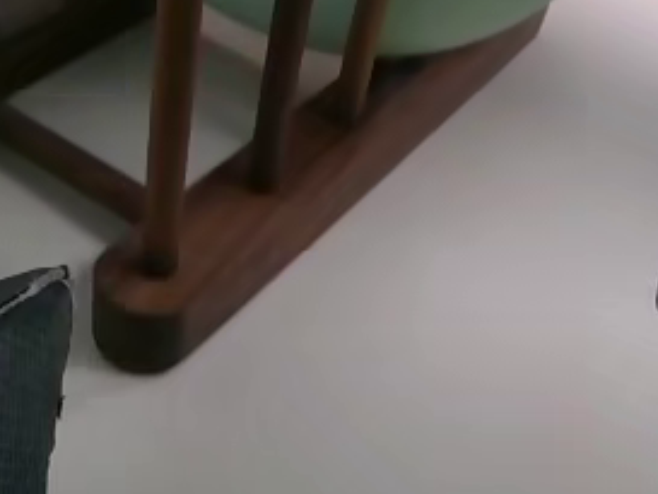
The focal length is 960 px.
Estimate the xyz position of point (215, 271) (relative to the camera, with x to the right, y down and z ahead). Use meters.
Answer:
(-0.026, 0.005, 0.219)

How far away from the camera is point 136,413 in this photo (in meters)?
0.207

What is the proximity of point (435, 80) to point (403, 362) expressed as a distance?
0.101 meters

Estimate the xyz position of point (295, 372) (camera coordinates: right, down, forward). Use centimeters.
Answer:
(-0.8, 2.9, 22.2)

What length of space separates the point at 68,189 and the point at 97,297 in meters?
0.051

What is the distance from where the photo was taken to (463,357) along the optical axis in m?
0.234

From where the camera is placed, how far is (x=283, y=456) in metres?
0.204

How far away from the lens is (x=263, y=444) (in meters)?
0.206

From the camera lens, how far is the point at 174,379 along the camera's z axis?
21.5 cm

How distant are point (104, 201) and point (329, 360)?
0.071 metres

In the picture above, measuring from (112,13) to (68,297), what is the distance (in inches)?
8.52

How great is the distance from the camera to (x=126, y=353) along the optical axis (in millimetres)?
212

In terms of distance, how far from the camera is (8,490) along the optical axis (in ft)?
0.268

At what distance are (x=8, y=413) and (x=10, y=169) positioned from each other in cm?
18.2

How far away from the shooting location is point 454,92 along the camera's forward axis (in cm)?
30.2

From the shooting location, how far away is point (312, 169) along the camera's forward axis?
0.822ft

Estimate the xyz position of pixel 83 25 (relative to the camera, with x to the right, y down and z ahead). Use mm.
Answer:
(-76, -69, 291)
